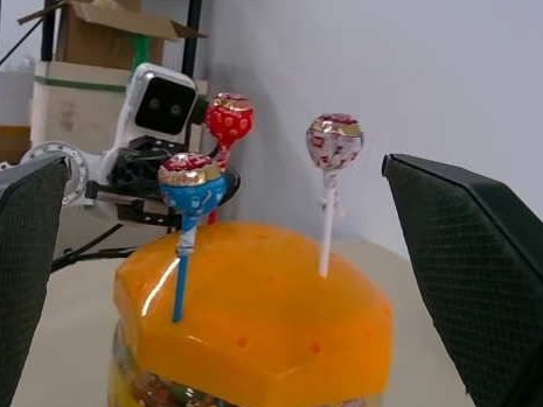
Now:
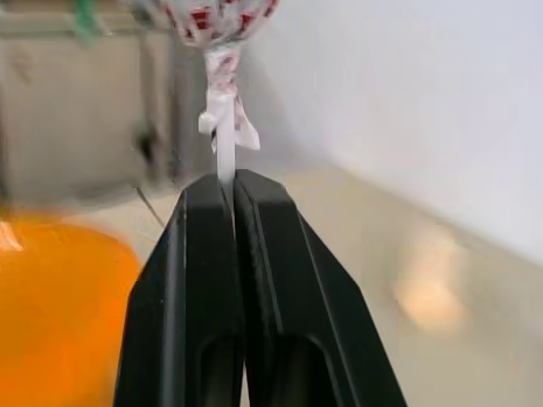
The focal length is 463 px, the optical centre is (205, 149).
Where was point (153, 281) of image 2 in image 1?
on the gripper
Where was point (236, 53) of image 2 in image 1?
moved
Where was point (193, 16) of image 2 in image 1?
moved
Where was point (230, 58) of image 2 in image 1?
moved
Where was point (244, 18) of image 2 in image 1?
moved
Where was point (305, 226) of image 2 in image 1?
on the gripper
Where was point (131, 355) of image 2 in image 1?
on the gripper
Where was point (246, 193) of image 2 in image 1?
on the gripper
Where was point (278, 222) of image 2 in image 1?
on the gripper
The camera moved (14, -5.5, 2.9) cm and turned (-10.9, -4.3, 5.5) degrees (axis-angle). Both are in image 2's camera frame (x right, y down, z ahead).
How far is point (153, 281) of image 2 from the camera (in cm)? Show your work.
Same point in image 1: it moves with the camera, so can't triangulate
Depth by eye ≈ 6.6 cm
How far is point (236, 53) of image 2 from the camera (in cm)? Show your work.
Same point in image 1: it moved, so can't triangulate
Depth by eye ≈ 10.8 cm
